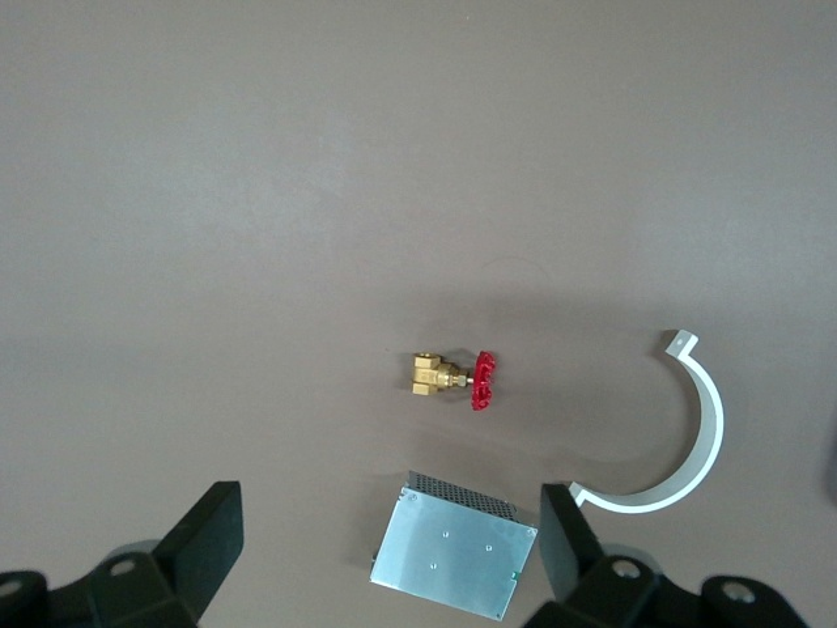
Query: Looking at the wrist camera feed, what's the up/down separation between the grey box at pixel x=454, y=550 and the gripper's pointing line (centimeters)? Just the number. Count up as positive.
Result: -17.2
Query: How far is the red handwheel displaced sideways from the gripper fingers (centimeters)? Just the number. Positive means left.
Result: -5.9
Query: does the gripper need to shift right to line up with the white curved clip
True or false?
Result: True.
